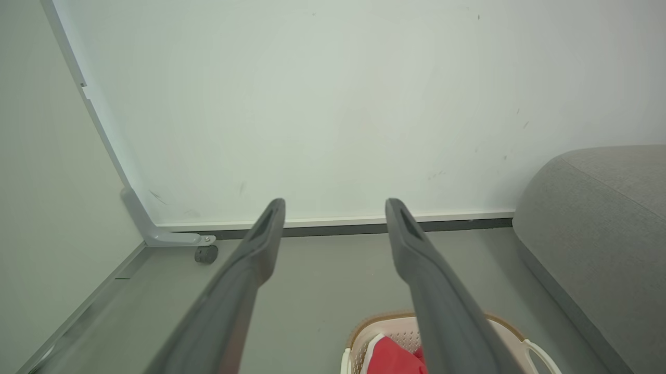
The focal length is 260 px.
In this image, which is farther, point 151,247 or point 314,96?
point 151,247

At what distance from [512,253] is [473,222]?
0.455 feet

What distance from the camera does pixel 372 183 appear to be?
731mm

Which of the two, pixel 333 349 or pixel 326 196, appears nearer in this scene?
pixel 333 349

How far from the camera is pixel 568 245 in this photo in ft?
1.607

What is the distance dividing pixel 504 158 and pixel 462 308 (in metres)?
0.784

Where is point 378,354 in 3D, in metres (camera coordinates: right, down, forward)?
(0.072, 0.263, 0.414)

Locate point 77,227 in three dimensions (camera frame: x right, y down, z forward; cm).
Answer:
(-57.9, 6.7, 52.8)

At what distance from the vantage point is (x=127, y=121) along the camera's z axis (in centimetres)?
62.2

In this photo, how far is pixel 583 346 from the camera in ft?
1.634

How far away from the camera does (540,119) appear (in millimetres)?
642

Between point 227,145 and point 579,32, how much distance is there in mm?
893

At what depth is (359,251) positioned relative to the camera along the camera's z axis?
76.6cm

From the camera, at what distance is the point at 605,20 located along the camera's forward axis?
1.724 feet

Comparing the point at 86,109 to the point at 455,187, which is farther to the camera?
the point at 455,187

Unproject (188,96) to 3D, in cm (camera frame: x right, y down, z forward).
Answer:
(-36.0, -24.7, 60.0)

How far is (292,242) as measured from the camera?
2.641 ft

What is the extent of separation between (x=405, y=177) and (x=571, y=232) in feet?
1.258

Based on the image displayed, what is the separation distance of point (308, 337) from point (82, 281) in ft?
1.743

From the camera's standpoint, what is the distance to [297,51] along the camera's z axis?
1.830 ft

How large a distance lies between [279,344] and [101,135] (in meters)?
0.656
